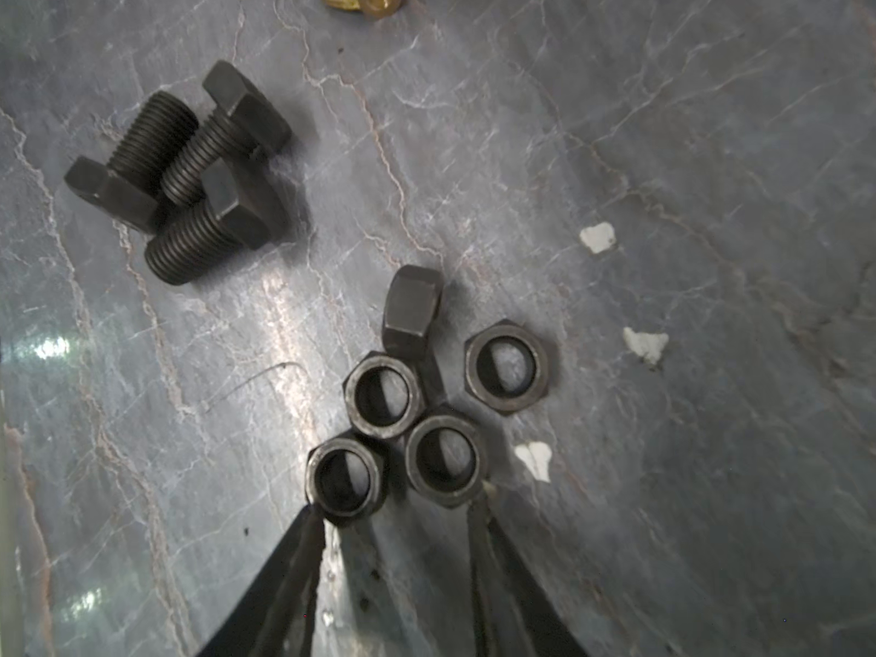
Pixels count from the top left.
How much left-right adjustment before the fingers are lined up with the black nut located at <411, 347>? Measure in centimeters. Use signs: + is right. +0.6
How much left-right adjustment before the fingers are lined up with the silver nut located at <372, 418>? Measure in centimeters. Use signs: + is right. -0.4
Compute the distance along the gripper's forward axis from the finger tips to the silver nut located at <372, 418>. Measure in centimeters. 1.8
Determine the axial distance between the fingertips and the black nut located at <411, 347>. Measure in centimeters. 1.9
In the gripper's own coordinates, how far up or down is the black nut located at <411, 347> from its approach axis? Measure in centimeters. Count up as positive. +4.0
